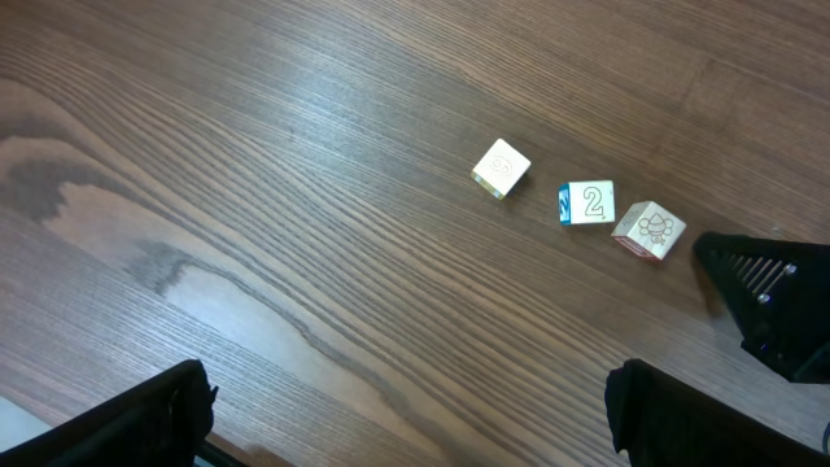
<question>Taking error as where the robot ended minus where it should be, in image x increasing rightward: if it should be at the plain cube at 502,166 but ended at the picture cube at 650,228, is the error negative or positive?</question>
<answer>positive</answer>
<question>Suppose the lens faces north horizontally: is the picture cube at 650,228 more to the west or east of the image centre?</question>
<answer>east</answer>
